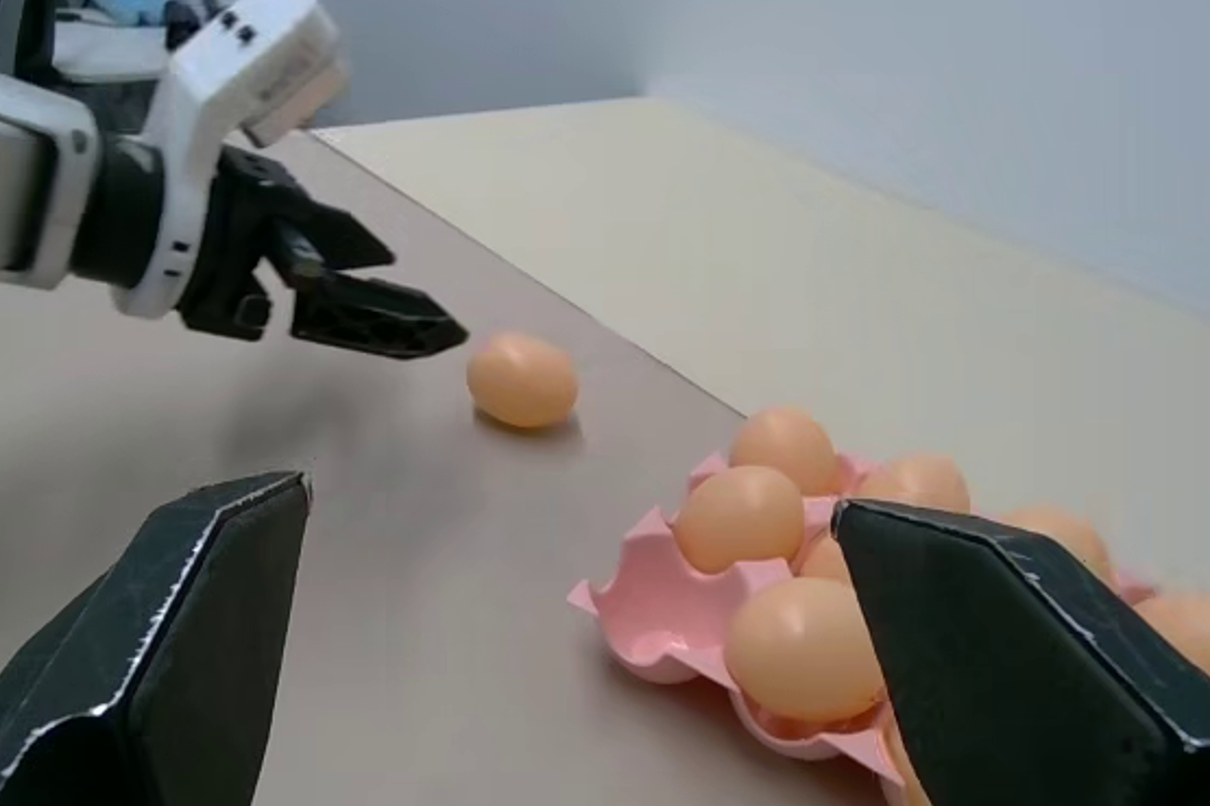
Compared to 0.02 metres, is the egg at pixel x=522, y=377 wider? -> yes
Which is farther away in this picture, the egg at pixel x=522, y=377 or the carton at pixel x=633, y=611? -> the egg
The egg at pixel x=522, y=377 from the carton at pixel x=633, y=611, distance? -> ~4.9 inches
